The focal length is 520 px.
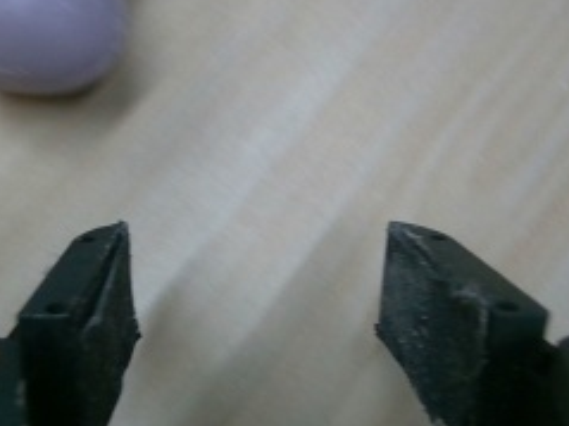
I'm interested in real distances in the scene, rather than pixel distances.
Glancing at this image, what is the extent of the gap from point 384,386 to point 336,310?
0.061 feet

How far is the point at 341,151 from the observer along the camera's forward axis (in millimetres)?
133

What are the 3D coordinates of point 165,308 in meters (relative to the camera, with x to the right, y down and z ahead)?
(-0.027, 0.022, 0.115)

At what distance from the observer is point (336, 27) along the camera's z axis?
0.149 metres

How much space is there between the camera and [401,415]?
11.0 centimetres

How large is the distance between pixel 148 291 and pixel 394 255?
56mm

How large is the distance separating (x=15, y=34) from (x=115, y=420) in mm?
88

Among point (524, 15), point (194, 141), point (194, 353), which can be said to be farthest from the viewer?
point (524, 15)

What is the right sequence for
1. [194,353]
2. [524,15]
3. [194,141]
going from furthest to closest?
[524,15], [194,141], [194,353]

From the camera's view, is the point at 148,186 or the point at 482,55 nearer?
the point at 148,186

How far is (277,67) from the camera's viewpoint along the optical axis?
5.60 inches

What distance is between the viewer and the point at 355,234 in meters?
0.125

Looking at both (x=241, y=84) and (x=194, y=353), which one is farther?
(x=241, y=84)

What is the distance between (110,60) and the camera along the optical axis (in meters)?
0.122

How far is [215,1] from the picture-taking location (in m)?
0.151

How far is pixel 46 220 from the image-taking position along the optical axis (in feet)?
0.398

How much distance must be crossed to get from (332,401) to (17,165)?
96 mm

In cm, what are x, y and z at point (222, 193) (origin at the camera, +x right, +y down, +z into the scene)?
(-1.6, -0.5, 12.7)

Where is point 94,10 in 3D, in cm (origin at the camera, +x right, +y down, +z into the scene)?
(-4.4, -4.7, 11.6)

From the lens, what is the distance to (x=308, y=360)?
113 mm

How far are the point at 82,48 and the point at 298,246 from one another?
0.223ft

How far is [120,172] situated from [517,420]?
3.88 inches
